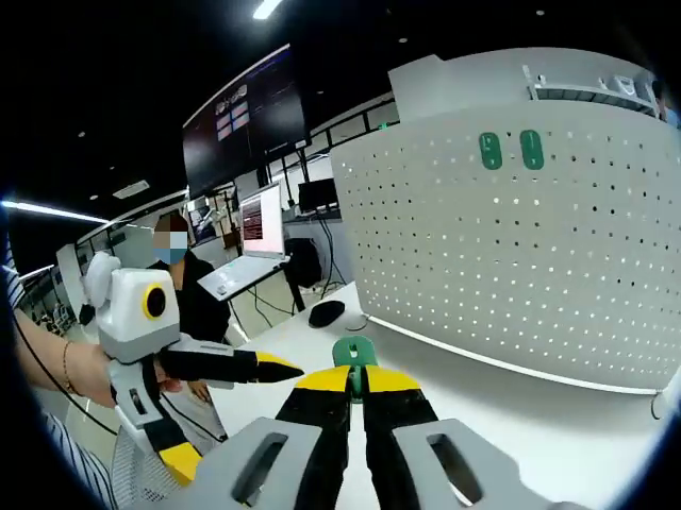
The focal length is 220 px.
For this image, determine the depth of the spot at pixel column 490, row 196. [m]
0.22
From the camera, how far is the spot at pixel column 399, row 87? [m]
2.29
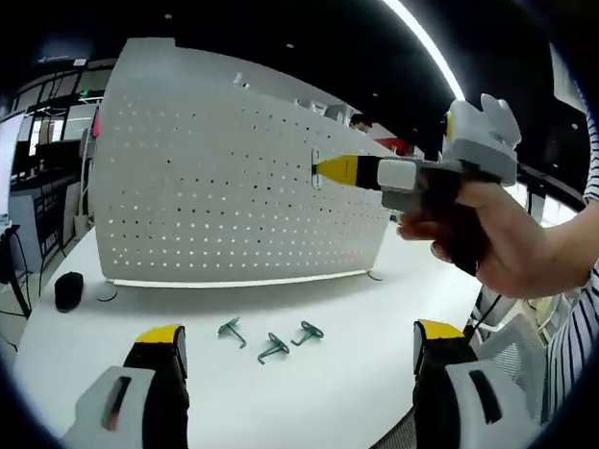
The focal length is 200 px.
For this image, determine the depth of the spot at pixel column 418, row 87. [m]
2.15
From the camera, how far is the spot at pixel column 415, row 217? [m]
0.15
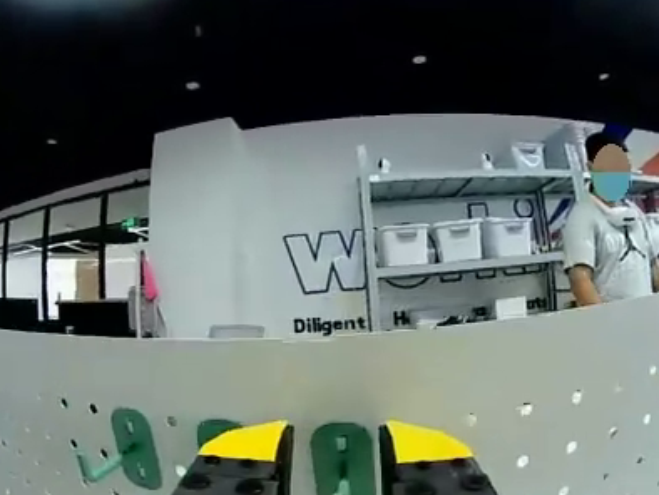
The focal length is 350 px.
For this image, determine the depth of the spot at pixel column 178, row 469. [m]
0.13
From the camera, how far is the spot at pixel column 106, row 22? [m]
1.59
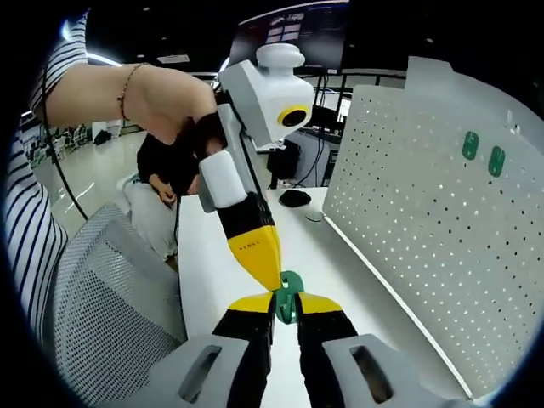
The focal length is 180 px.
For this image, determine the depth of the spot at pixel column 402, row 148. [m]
0.26
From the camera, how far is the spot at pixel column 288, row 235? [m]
0.42
